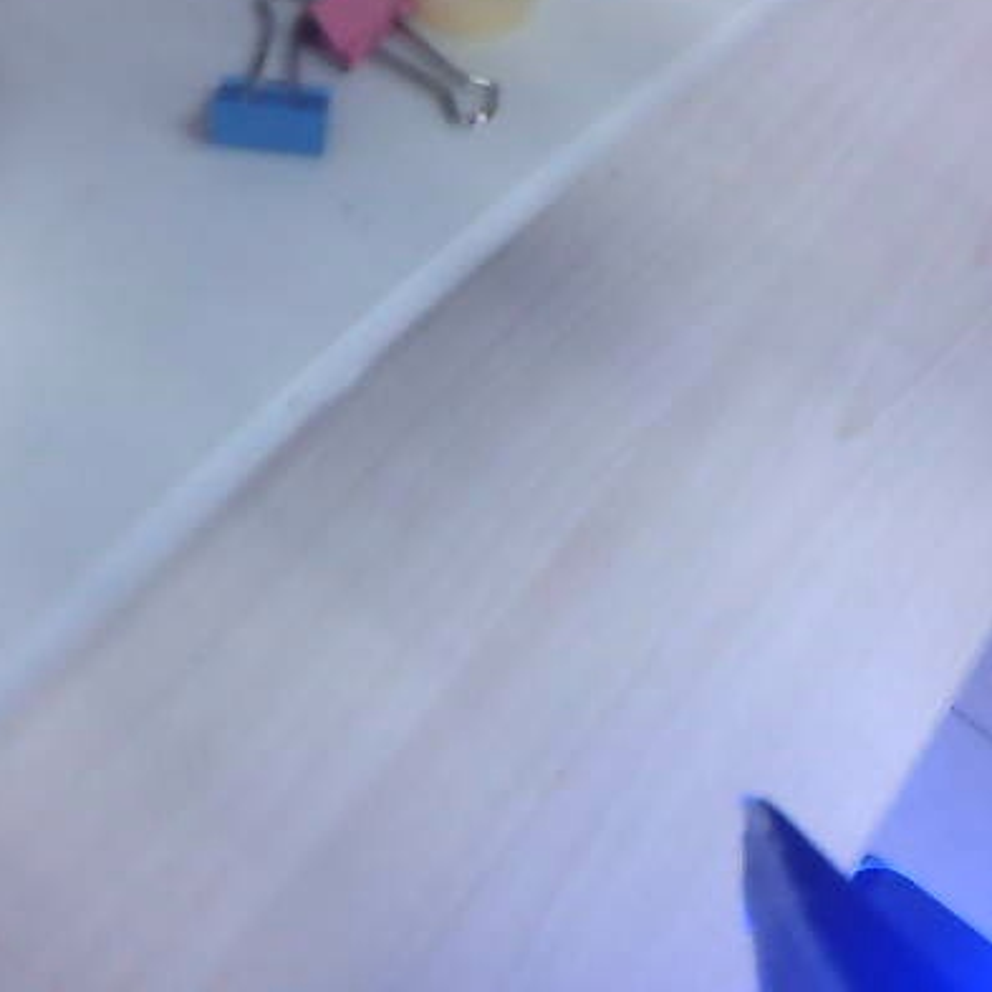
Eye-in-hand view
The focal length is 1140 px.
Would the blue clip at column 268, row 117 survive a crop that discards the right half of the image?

Yes.

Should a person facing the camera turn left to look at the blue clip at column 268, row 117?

No.

